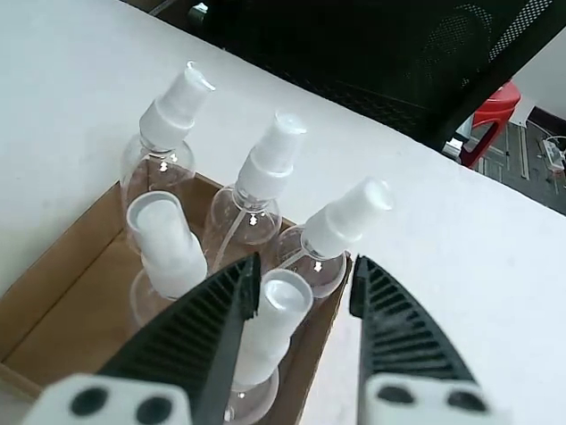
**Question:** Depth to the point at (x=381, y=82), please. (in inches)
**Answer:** 24.1 in

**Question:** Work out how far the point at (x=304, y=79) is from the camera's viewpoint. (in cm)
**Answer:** 65.0 cm

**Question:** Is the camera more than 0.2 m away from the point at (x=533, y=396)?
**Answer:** yes

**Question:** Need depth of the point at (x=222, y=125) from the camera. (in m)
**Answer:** 0.427 m

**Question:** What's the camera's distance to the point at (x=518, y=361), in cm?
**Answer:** 34.6 cm

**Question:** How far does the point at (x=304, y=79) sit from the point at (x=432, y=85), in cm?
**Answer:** 19.6 cm

